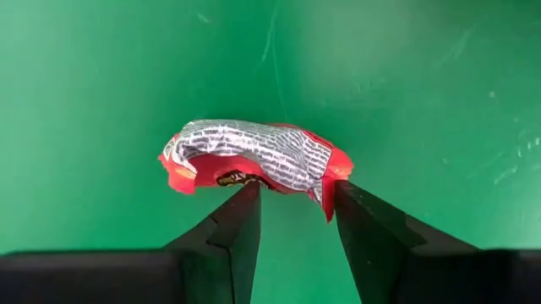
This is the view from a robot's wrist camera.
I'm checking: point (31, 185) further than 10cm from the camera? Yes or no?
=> Yes
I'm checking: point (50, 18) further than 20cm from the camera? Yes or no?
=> No
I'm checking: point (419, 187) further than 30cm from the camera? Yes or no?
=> No
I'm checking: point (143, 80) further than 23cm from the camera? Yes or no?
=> No
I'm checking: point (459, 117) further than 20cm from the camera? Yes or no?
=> No
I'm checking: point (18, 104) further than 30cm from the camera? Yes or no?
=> No
